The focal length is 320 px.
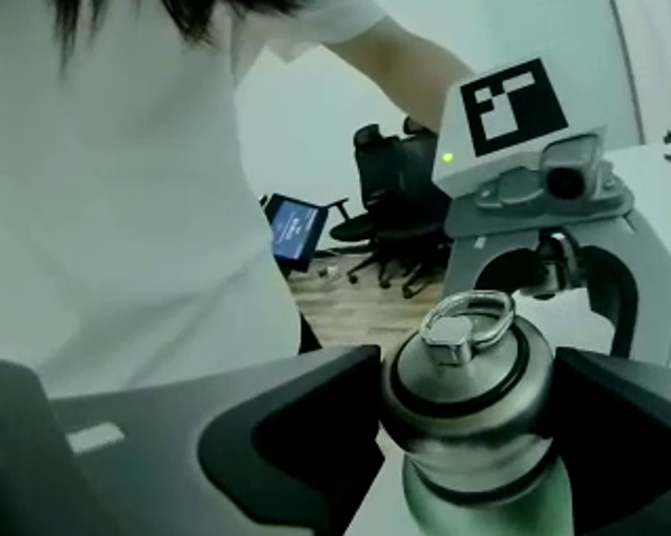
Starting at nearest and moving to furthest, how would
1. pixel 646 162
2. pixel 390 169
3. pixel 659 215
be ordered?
1. pixel 659 215
2. pixel 646 162
3. pixel 390 169

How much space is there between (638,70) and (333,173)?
8.502 ft

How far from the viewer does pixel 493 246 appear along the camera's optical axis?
0.477ft

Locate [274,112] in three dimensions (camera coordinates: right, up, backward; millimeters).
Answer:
(-685, 1490, -3069)

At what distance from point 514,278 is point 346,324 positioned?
7.041ft

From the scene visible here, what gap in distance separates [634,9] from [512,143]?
5.954 feet

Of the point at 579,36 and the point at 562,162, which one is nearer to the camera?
the point at 562,162

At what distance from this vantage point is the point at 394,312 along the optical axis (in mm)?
2112

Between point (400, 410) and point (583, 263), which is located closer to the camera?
point (400, 410)

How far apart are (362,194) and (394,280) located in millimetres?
752

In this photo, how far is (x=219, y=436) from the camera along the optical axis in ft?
0.233

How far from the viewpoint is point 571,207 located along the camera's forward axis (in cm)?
11.6

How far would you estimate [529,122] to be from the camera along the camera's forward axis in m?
0.120

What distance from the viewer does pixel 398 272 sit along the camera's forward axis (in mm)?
2589

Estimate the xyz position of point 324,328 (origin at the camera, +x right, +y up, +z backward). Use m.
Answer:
(-0.080, -0.423, -2.349)

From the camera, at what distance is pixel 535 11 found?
3.990 feet

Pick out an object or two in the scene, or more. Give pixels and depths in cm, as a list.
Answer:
- steel lid (463, 392): 8.6 cm

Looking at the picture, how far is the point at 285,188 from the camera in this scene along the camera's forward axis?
344.1 cm
